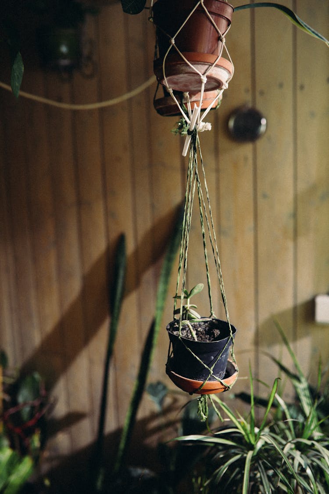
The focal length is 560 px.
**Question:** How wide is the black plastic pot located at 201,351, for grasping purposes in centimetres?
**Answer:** 10.2 centimeters

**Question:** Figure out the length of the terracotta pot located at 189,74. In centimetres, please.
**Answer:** 12.0 centimeters

